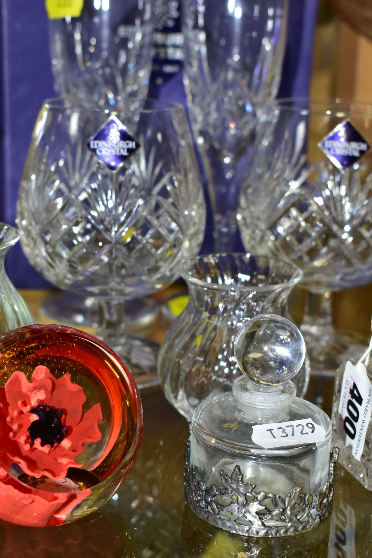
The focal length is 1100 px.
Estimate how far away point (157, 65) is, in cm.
70.1
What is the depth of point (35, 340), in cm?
44.4
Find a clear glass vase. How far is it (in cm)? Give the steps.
Position in the image: (220, 324)
Opposite edges: (170, 402), (263, 256)
Apparent size = √((263 − 170)² + (402 − 256)²) = 173 px
Real size ≈ 7.9 cm
Depth = focal length × real size ÷ apparent size = 1100 × 7.9 ÷ 173 = 50.2 cm
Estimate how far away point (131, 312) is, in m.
0.692
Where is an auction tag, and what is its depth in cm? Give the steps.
Position in the image: (288, 433)
Opposite edges: (252, 436), (325, 431)
Apparent size = √((325 − 252)² + (436 − 431)²) = 73 px
Real size ≈ 2.8 cm
Depth = focal length × real size ÷ apparent size = 1100 × 2.8 ÷ 73 = 42.2 cm
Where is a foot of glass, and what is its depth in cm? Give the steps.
Position in the image: (90, 310)
Opposite edges: (41, 307), (156, 315)
Apparent size = √((156 − 41)² + (315 − 307)²) = 115 px
Real size ≈ 7.2 cm
Depth = focal length × real size ÷ apparent size = 1100 × 7.2 ÷ 115 = 68.9 cm
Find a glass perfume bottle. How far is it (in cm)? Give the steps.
Position in the image: (261, 443)
Opposite edges: (256, 535), (268, 314)
Apparent size = √((268 − 256)² + (535 − 314)²) = 221 px
Real size ≈ 8.7 cm
Depth = focal length × real size ÷ apparent size = 1100 × 8.7 ÷ 221 = 43.3 cm
